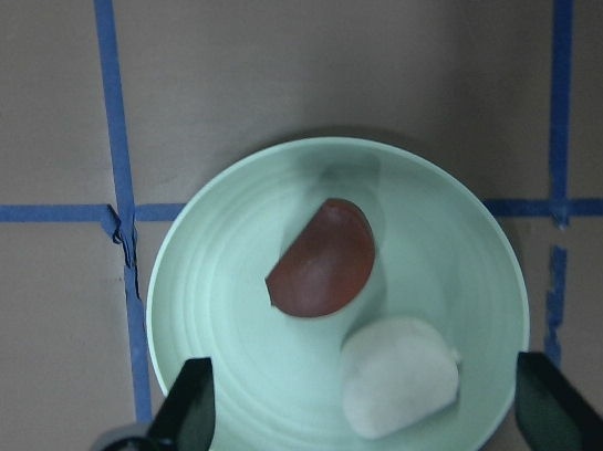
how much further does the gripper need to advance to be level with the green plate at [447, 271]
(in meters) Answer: That'd be 0.120 m.
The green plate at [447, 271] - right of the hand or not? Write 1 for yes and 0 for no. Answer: 1
